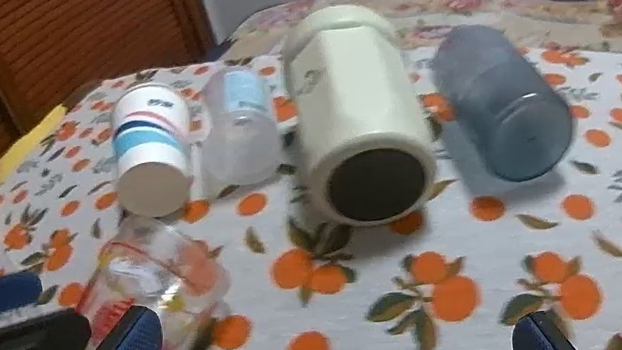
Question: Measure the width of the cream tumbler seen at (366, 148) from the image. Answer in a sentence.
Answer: The span of the cream tumbler seen at (366, 148) from edge to edge is 66 millimeters.

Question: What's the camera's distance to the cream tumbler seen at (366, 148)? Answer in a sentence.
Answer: The cream tumbler seen at (366, 148) has a depth from the camera of 201 millimeters.

